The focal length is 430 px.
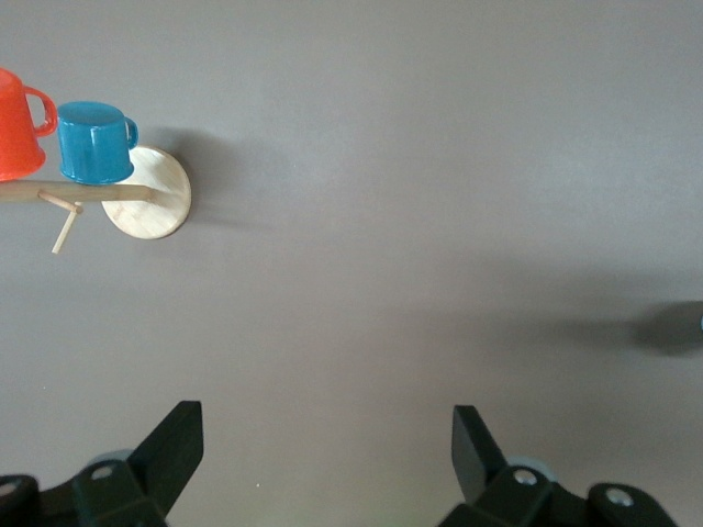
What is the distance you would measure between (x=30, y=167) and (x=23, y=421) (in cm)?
53.4

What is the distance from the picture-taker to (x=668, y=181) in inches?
22.12

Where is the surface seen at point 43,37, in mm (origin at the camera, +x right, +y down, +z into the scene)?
(-429, -318, 583)

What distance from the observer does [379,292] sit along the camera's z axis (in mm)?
612

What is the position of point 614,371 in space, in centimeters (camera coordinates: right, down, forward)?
(37.5, 14.9, 60.9)

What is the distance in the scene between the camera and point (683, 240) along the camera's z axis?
573mm

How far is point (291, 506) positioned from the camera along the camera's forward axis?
680 millimetres

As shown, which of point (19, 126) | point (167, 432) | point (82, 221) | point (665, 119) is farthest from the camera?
point (82, 221)

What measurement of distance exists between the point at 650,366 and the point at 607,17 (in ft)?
1.560

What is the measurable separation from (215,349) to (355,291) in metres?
0.231

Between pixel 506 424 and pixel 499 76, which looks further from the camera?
pixel 506 424

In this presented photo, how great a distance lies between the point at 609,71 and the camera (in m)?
0.545

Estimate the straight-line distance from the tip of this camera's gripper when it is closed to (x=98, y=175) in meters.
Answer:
0.435

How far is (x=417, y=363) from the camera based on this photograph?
62.6cm

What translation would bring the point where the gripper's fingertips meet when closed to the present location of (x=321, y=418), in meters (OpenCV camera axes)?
(-0.041, 0.169, 0.487)

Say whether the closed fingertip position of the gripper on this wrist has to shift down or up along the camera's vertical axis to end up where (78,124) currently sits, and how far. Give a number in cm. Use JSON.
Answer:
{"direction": "up", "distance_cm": 20.9}

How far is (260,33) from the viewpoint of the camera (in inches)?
22.21

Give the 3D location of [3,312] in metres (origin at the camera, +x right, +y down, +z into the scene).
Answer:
(-0.545, 0.069, 0.655)

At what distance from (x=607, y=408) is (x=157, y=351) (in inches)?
26.74

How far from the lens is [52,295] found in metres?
0.646

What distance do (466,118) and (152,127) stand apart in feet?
1.424

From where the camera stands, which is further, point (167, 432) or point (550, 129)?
point (550, 129)

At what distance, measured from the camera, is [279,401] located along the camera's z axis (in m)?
0.650

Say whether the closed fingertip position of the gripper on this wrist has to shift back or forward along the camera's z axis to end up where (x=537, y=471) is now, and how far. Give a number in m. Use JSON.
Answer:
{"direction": "back", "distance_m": 0.049}

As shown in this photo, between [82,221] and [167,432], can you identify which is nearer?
[167,432]

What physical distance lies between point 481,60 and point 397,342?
399 millimetres

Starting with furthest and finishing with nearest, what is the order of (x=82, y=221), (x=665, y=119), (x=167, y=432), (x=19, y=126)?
(x=82, y=221)
(x=665, y=119)
(x=19, y=126)
(x=167, y=432)
